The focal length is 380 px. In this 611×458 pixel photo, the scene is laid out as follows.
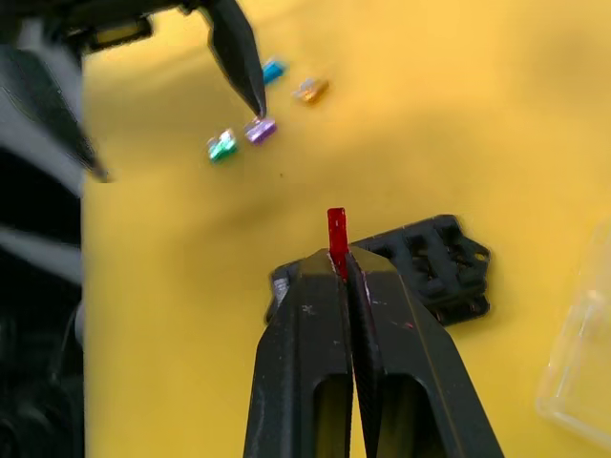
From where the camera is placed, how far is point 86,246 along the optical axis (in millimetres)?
272

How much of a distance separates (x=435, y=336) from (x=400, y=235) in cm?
12.6

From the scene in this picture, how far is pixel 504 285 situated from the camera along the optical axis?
18.0 cm

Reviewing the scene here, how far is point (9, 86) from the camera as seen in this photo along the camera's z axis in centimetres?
13.5

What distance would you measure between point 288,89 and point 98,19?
132mm

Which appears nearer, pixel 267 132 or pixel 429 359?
pixel 429 359

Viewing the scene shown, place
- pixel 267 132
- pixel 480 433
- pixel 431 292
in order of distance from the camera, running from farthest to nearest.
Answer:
pixel 267 132 > pixel 431 292 > pixel 480 433

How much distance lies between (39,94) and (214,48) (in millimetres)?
85

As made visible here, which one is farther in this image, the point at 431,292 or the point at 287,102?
the point at 287,102

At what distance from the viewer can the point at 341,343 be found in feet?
0.204

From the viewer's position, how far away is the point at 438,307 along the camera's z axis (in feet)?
0.576

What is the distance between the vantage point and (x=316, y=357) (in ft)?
0.196

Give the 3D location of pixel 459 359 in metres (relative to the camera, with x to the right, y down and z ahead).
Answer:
(0.026, 0.022, 0.062)

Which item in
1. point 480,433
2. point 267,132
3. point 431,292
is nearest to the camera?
point 480,433

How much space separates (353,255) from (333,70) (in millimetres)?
217

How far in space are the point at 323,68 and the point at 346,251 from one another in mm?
218

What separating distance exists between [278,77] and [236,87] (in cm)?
10.4

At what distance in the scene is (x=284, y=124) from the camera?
0.261 m

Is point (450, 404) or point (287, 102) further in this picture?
point (287, 102)

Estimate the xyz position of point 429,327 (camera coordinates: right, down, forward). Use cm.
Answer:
(2.2, 1.7, 6.6)

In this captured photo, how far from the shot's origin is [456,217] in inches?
7.86

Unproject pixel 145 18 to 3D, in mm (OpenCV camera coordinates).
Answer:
(-80, -104, 182)

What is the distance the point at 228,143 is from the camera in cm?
26.2
